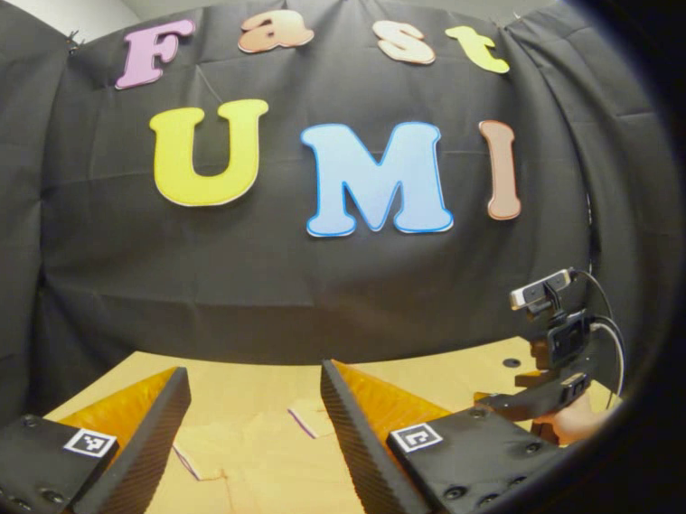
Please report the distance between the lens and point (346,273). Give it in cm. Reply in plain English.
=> Around 73.1 cm.
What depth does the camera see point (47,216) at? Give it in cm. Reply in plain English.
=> Its depth is about 59.1 cm.
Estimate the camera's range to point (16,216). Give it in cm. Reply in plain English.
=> It's about 48.5 cm away.
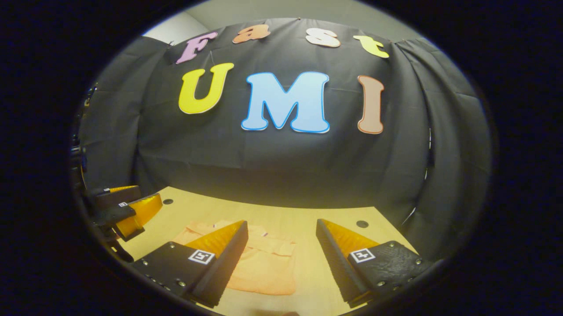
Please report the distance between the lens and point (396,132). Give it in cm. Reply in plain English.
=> Around 46.7 cm.
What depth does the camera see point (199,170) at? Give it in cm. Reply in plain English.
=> Its depth is about 54.8 cm.
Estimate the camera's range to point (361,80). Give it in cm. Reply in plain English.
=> It's about 43.5 cm away.
